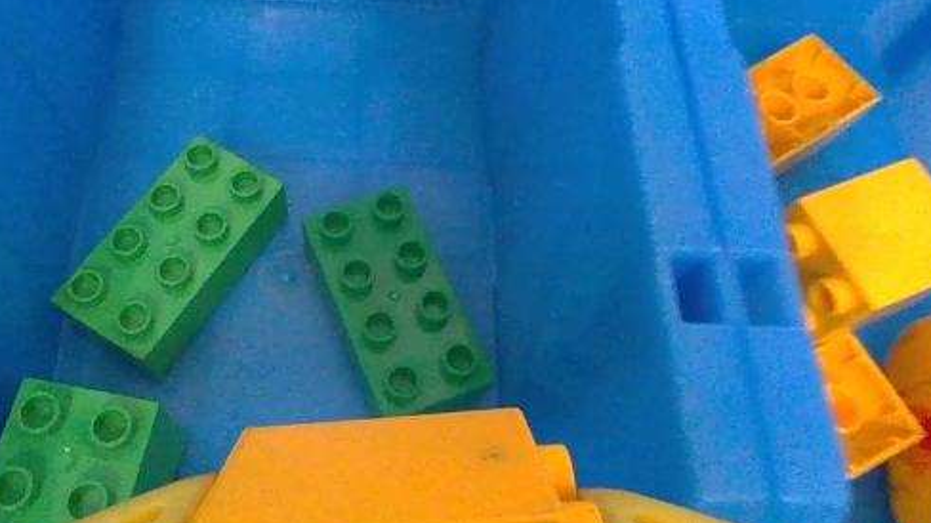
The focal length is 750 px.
<question>After turning the image a quarter turn counterclockwise, would the green brick at <153, 281> sit below or above the yellow brick at <878, 239>?</question>
<answer>Below</answer>
<question>In the camera view, does sliding the yellow brick at <878, 239> toward the green brick at <153, 281> mean moving it left or right?</question>
<answer>Left</answer>
